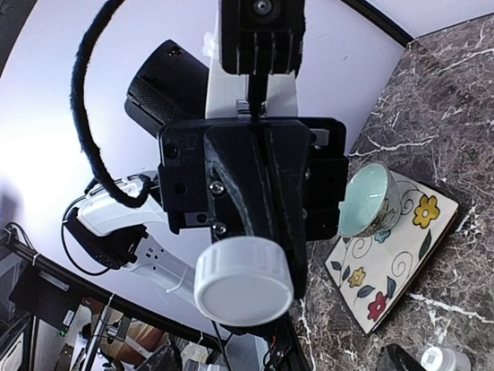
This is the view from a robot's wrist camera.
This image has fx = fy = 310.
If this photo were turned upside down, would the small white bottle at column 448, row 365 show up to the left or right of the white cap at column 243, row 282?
left

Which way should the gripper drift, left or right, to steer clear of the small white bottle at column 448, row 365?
left

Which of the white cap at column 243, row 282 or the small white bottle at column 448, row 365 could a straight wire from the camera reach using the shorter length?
the white cap

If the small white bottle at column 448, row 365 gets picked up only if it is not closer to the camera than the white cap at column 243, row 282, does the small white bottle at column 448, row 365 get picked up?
yes

